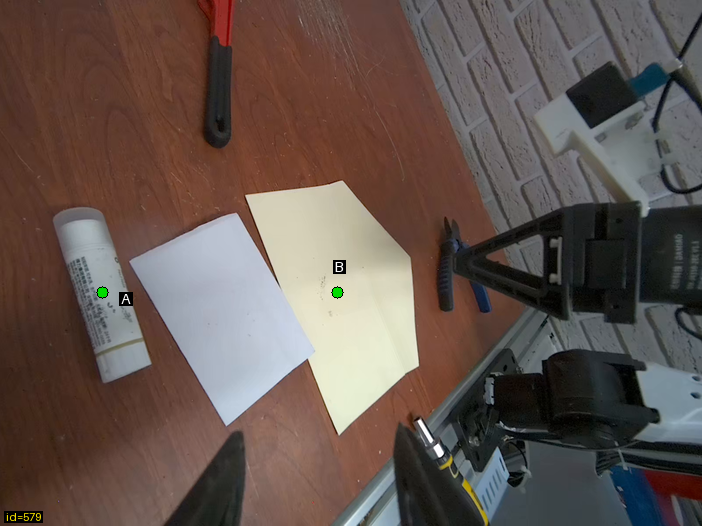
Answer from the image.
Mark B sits nine inches from the gripper's fingertips.
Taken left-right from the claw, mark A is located five inches left.
